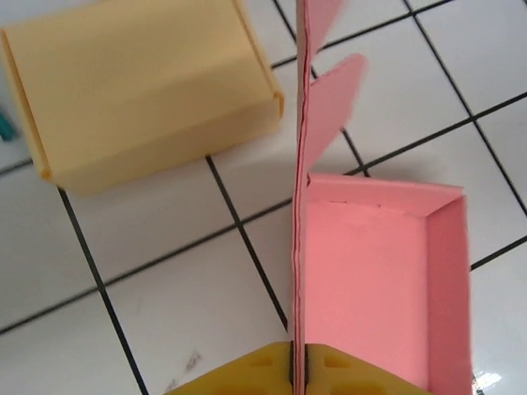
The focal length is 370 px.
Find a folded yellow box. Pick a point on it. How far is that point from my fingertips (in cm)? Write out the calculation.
Where the fingertips would meet: pixel (300, 362), depth ~ 9.4 cm
Folded yellow box: pixel (138, 84), depth ~ 22.6 cm
Forward = object depth - fingertip depth = 22.6 - 9.4 = 13.2 cm
Right of the fingertips ~ -9.7 cm
Down from the fingertips ~ -12.1 cm
Distance = sqrt(forward**2 + right**2 + down**2) = sqrt(13.2**2 + (-9.7)**2 + (-12.1)**2) = 20.4 cm
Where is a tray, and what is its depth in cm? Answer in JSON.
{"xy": [390, 282], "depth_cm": 25.7}
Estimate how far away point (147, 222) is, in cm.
25.4
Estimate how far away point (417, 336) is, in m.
0.254
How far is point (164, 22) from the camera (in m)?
0.234
